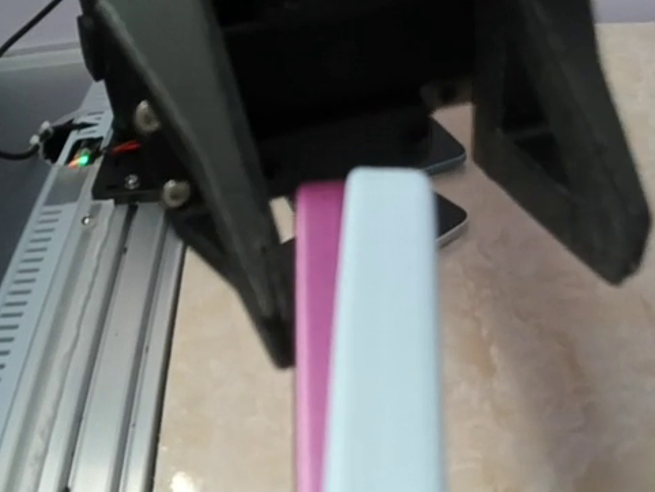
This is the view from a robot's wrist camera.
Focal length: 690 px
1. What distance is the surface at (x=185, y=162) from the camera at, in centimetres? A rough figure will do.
around 12 centimetres
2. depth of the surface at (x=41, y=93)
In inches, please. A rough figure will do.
around 27 inches
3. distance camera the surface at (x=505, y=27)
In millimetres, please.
around 136 millimetres
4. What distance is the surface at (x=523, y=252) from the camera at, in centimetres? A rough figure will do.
around 46 centimetres
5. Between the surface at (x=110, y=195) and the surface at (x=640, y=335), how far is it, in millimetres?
around 388 millimetres
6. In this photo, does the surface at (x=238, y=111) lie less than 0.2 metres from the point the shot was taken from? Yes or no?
yes
